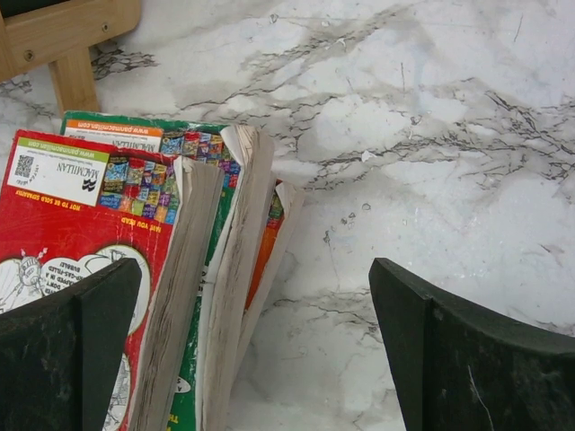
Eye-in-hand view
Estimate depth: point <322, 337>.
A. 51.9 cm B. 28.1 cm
B
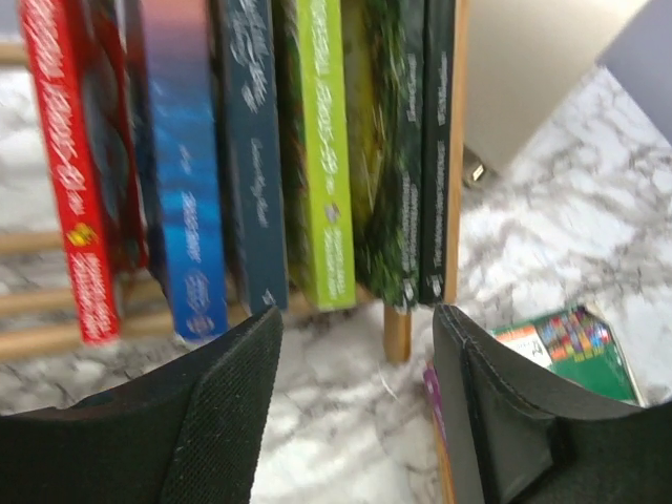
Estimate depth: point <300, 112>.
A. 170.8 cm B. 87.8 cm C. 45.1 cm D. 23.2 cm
D
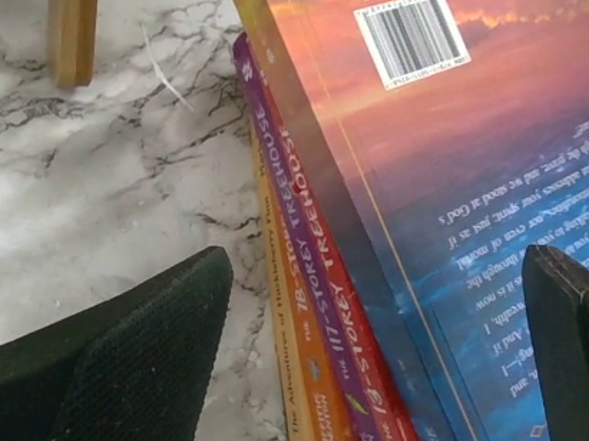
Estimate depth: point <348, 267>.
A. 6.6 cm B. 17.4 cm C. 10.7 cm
B
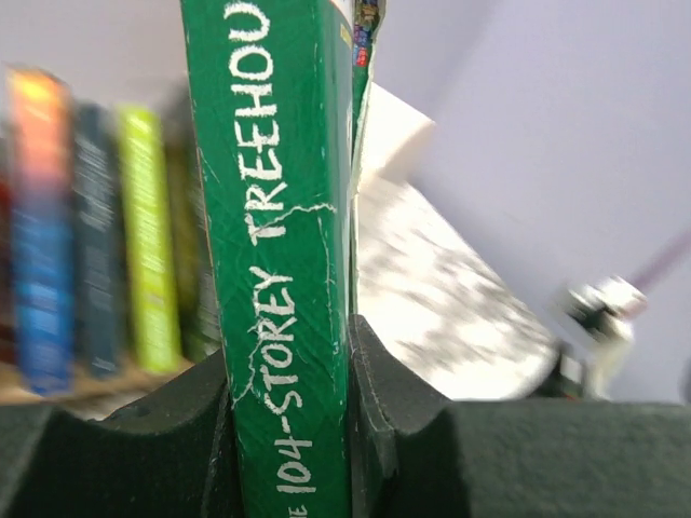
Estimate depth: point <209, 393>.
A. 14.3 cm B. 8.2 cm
B
